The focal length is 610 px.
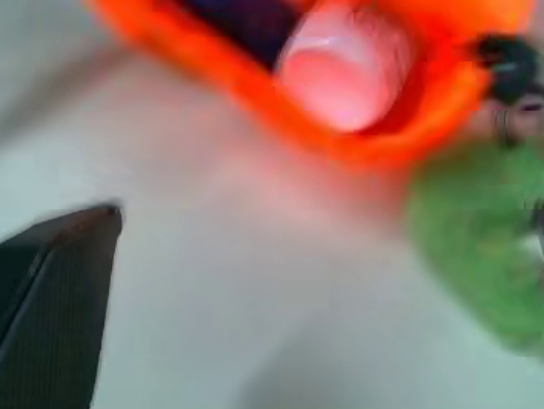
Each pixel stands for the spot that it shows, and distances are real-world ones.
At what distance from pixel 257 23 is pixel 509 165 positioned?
0.082 meters

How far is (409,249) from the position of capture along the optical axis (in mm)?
158

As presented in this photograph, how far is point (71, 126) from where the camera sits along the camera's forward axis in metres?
0.178

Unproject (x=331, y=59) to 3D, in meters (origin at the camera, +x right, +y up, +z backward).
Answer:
(0.016, 0.040, -0.165)

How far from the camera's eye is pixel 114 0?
0.610 feet

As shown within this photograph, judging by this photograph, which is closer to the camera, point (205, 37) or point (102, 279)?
point (102, 279)

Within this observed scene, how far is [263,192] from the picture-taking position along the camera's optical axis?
0.167 m

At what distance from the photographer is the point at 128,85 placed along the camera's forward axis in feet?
0.617

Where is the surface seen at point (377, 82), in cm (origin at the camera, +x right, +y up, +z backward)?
(2.8, 3.3, -16.2)

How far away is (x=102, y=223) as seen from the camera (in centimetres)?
9.3

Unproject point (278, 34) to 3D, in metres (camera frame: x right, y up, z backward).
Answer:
(0.002, 0.050, -0.177)

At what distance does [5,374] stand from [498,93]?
0.455 feet

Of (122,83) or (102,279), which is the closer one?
(102,279)

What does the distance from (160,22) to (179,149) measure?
0.130 ft

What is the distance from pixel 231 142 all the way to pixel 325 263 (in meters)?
0.048

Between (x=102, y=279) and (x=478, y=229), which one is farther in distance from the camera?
(x=478, y=229)

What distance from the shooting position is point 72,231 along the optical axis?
0.265ft

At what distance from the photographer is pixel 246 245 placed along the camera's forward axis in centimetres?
15.5

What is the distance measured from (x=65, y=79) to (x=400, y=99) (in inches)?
4.02

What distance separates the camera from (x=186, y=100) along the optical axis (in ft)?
0.612

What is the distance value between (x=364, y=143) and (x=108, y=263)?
0.291 ft
